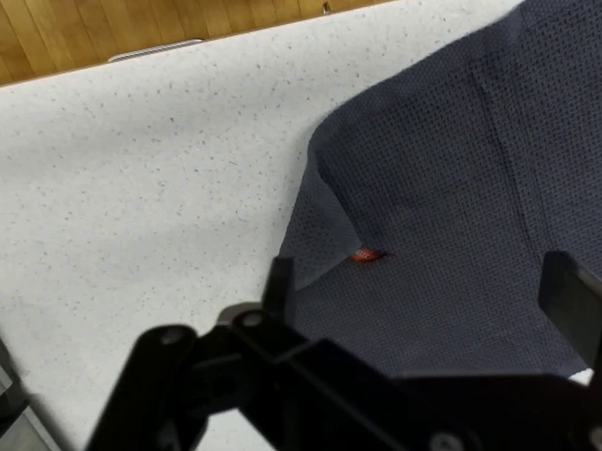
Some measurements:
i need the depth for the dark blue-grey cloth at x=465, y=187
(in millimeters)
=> 356
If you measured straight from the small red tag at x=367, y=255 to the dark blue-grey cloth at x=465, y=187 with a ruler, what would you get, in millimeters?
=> 99
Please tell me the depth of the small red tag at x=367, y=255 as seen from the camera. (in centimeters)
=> 39.0
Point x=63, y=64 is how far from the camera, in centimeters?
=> 120.6
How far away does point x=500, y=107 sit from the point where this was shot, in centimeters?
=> 32.5
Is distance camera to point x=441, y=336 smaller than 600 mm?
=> Yes.
